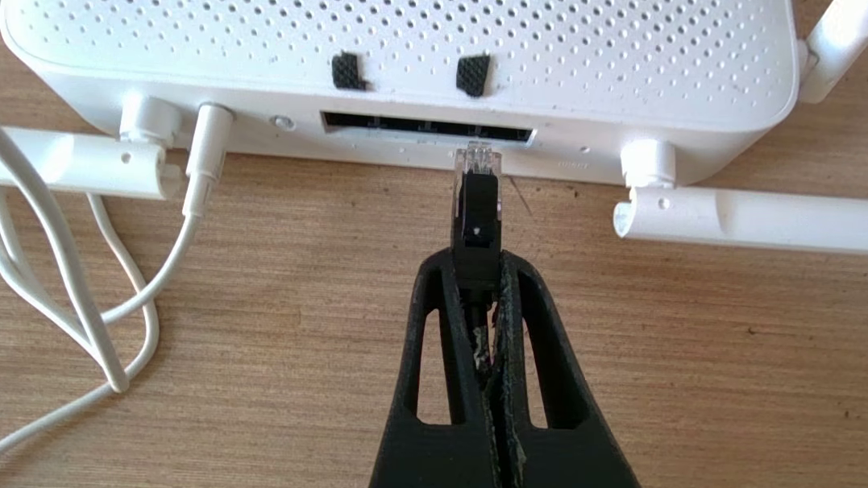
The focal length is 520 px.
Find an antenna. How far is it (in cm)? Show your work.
Position in the image: (847, 39)
Opposite edges: (819, 20), (860, 53)
Apparent size = √((860 − 819)² + (53 − 20)²) = 53 px
Actual size ≈ 1.5 cm
Distance from the camera = focal length × actual size / apparent size = 520 × 1.5 / 53 = 14.7 cm
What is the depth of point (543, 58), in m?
0.142
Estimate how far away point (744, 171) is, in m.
0.180
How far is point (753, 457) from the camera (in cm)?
15.6
